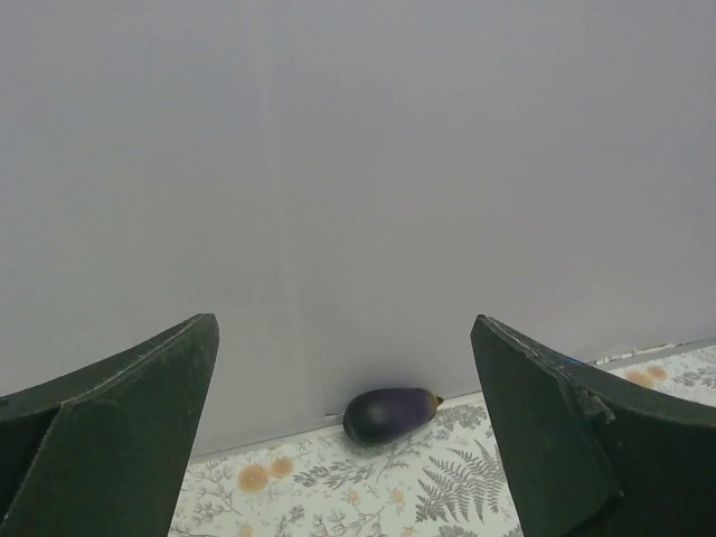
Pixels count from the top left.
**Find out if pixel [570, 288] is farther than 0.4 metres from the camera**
yes

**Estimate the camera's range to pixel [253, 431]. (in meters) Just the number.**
0.633

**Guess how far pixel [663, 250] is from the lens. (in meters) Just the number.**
0.608

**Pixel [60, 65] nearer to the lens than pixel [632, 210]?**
yes

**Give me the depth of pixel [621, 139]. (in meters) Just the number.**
0.481

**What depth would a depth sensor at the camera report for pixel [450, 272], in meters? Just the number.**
0.536

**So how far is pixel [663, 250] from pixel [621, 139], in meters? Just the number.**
0.221

